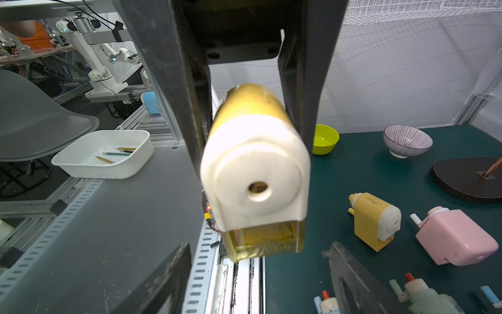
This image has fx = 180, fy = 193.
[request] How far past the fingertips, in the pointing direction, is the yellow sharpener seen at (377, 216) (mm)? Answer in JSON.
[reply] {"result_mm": 165}
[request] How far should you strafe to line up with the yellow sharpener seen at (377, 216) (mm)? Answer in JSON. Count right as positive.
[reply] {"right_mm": 203}
